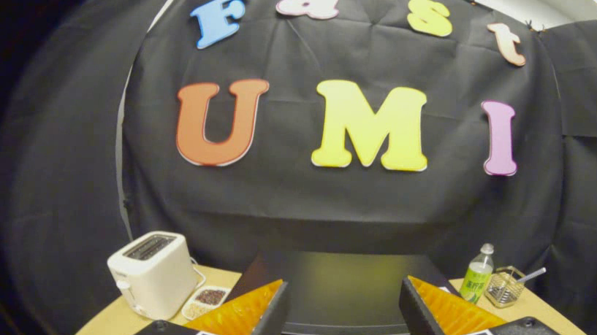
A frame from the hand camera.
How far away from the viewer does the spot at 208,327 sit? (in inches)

3.1 in

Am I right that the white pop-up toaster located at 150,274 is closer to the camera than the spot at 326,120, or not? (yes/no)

Yes

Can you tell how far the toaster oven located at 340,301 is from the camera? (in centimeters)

25.0 cm

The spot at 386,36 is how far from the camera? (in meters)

0.665 m

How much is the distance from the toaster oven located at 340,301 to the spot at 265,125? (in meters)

0.557 m

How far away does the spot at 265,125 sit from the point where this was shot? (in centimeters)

67.6 cm

